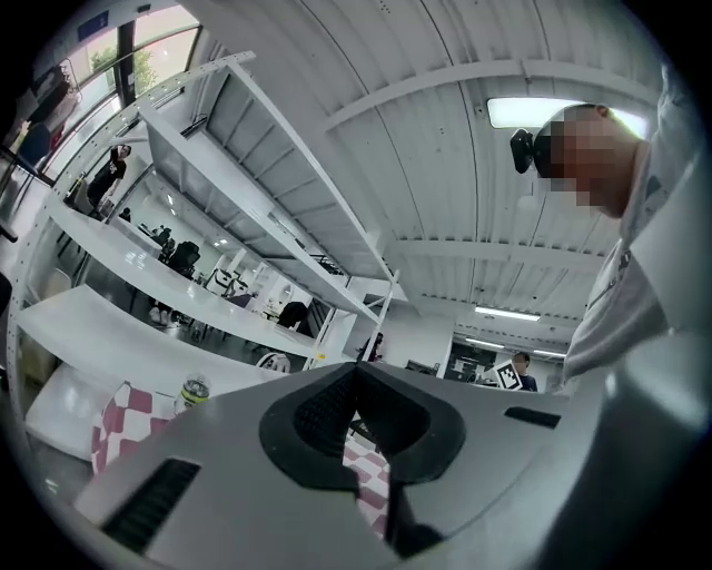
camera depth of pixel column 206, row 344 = 66.8 in
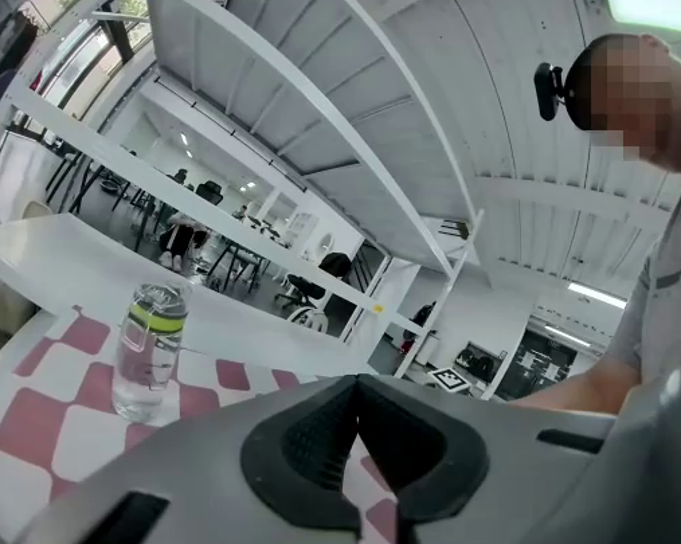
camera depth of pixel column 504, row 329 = 140.3 in
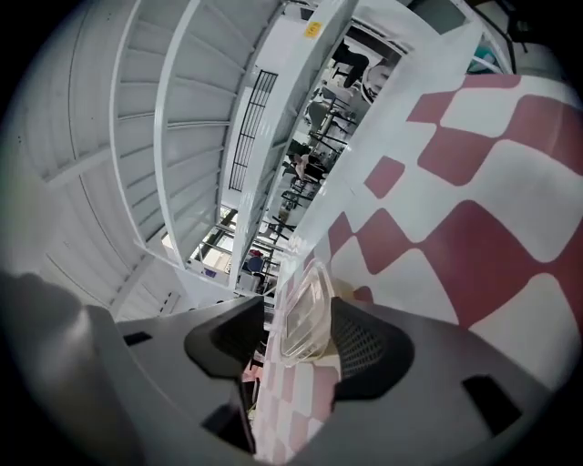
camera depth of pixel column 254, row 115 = 167.0 in
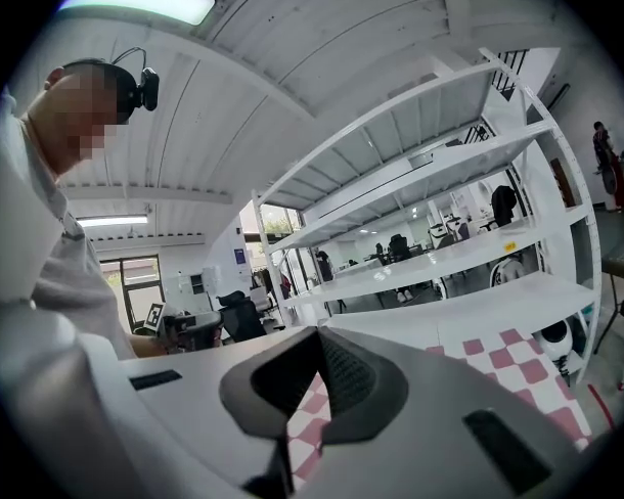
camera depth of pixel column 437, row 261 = 24.1 in
